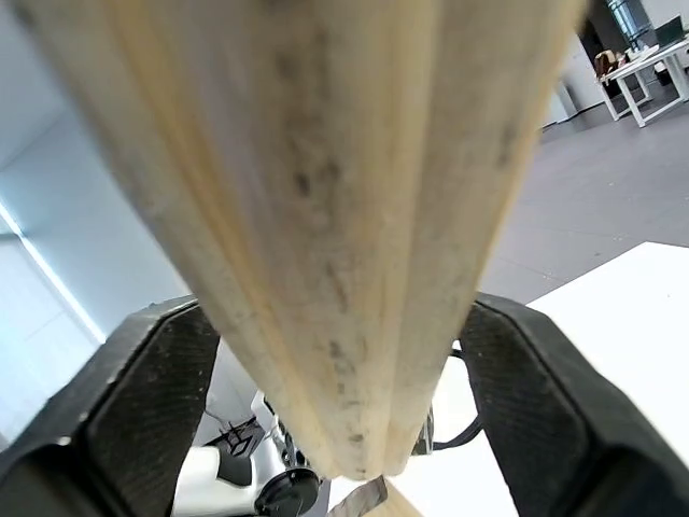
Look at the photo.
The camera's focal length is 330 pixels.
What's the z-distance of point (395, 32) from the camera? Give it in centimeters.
3.4 cm.
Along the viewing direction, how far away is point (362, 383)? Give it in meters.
0.081 m.
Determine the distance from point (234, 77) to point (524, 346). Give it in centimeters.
6.4 cm.
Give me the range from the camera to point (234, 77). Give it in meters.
0.035 m.
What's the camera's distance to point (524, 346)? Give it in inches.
2.4 in.
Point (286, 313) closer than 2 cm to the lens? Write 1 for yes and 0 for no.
0
